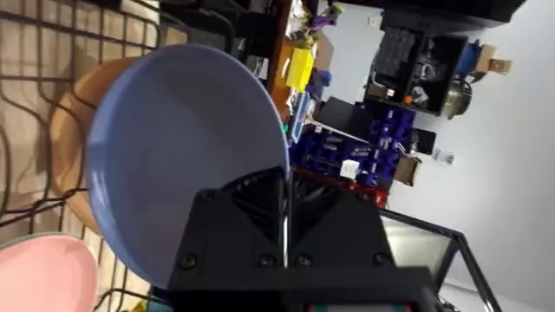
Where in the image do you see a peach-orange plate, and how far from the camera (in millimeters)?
(75, 142), 274 millimeters

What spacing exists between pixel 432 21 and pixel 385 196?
6.698ft

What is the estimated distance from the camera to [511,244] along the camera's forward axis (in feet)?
12.583

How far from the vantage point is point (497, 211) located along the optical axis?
149.13 inches

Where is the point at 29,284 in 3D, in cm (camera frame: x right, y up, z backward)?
(-20.8, -11.0, -26.1)

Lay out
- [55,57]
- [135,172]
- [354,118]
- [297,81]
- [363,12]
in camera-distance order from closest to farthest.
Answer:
[135,172]
[55,57]
[297,81]
[354,118]
[363,12]

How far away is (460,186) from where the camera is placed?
150.69 inches

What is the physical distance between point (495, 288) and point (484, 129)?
6.741 feet

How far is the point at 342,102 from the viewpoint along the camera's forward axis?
2793 mm

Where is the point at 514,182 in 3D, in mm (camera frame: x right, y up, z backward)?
(2708, -359, -3672)

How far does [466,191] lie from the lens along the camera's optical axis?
3822mm

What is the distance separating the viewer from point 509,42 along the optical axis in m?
3.376

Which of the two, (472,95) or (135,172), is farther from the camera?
(472,95)

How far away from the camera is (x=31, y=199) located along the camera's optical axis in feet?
0.884

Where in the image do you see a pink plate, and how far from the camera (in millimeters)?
(43,277), 271 millimeters

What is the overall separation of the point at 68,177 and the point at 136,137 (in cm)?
10.7

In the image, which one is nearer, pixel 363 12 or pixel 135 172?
pixel 135 172

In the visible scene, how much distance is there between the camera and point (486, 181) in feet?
12.279

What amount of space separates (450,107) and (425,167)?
2.673 feet
